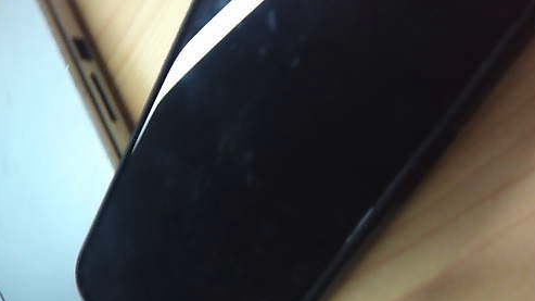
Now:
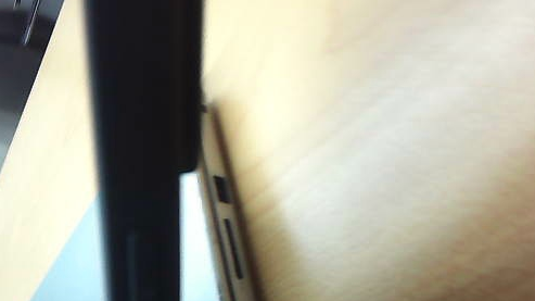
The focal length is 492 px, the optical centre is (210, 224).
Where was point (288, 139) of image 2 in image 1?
out of view
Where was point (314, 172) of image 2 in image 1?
[156, 8]
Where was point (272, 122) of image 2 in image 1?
out of view
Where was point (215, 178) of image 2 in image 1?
[76, 44]
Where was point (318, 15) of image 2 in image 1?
out of view
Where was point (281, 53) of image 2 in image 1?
out of view
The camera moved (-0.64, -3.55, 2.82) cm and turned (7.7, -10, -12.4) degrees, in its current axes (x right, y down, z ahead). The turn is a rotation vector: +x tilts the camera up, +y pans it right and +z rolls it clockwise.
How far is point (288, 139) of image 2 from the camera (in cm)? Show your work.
In image 1: out of view, so can't triangulate
Estimated depth ~ 17.2 cm
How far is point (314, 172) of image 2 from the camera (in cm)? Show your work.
In image 1: (156, 8)
Lens distortion: small
With the camera's turn undone = (156, 8) rotated by (-7.7, 10, 12.4) degrees = (281, 85)
Shift in y = 85 - 172 = -87 px
Pixels from centre = 85 - 224 = -139 px
Depth = (focal length * move down - pixels from centre * move ahead) / shift = (492 * (-3.55) - (-139) * 2.82) / (-87) = (-1746.6 - (-391.98)) / (-87) = -1354.62 / (-87) = 15.6 cm
